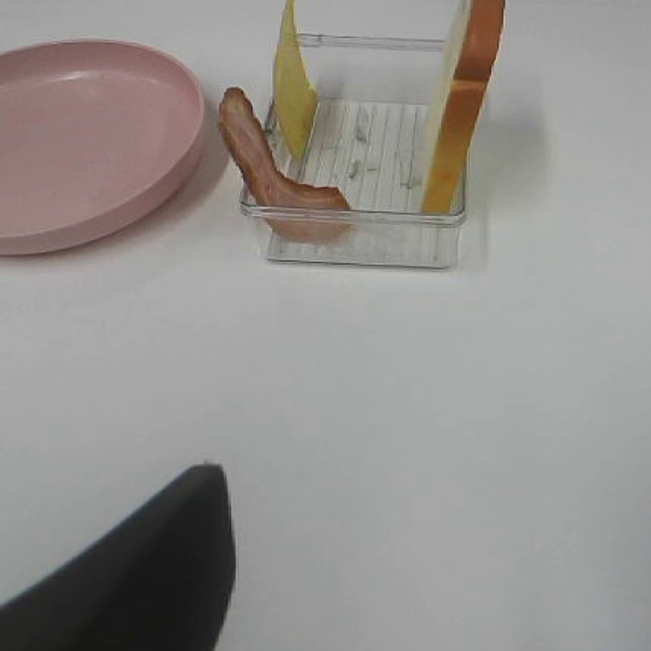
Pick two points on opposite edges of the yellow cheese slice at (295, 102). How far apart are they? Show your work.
True span ~ 9.2 cm
Edges: (295, 28), (295, 158)
Span in the image = 158 - 28 = 130 px
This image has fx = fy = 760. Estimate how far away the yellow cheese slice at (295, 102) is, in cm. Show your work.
Depth = focal length * true span / span in the image = 760 * 9.2 / 130 = 53.8 cm
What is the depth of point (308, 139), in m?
0.555
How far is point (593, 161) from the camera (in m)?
0.545
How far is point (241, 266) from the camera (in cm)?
47.6
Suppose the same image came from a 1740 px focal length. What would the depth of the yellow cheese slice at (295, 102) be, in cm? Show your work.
Depth = focal length * true span / span in the image = 1740 * 9.2 / 130 = 123.1 cm
